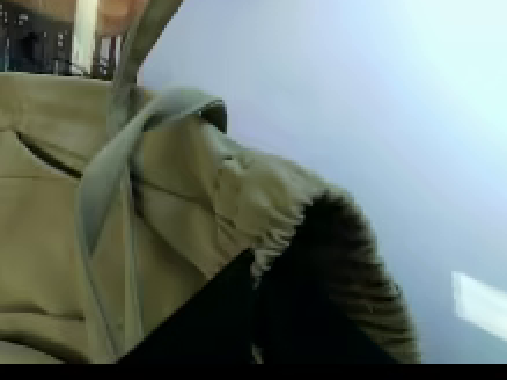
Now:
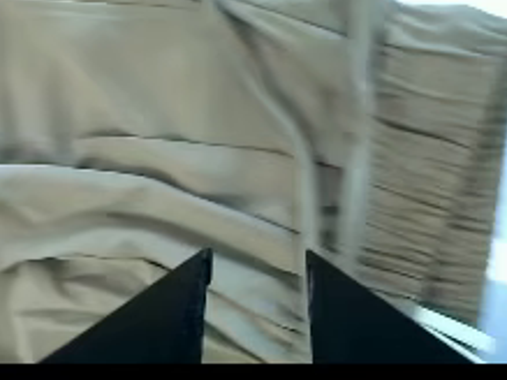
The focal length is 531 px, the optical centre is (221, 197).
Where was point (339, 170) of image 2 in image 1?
out of view
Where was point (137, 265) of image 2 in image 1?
out of view
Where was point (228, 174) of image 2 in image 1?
out of view
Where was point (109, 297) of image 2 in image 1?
out of view
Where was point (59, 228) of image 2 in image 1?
out of view
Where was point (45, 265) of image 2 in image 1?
out of view
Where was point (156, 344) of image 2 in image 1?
on the gripper
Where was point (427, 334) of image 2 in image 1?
on the gripper
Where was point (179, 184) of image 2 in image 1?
out of view
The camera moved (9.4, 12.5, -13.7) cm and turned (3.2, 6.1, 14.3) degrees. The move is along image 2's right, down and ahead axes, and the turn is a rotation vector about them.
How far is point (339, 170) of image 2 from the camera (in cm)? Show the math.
In image 1: out of view, so can't triangulate
Depth: about 27.3 cm
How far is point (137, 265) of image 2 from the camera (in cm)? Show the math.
In image 1: out of view, so can't triangulate
Depth: about 34.3 cm
